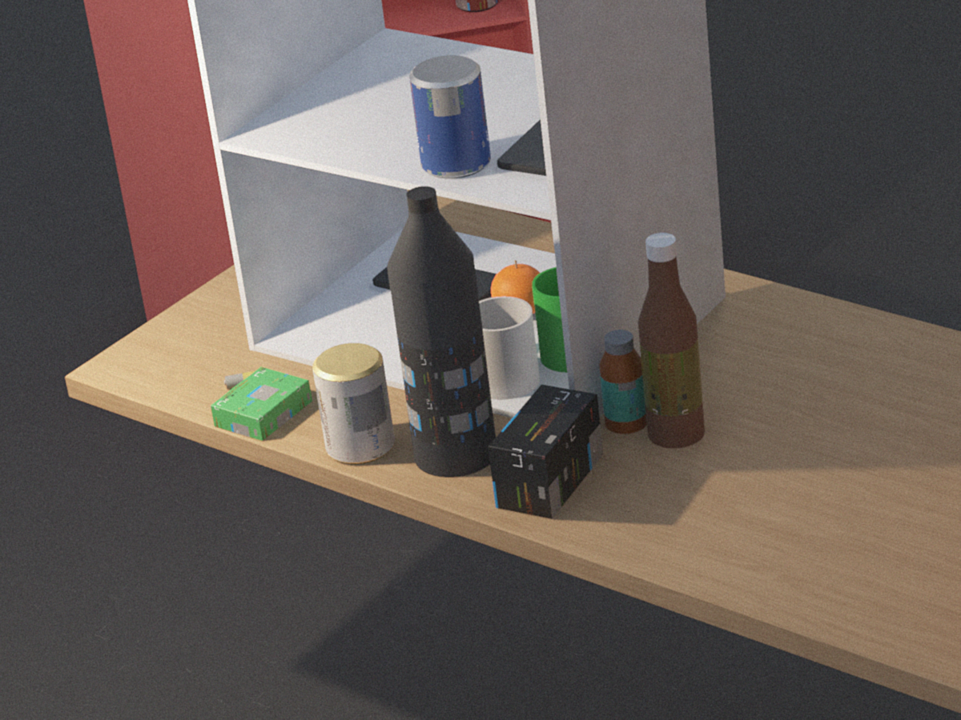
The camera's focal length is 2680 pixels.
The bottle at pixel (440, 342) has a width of 0.3ft.
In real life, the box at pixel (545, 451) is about 0.5ft long.
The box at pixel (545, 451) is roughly 0.3ft across.
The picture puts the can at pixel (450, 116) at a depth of 9.0ft.
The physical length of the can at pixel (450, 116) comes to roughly 0.4ft.
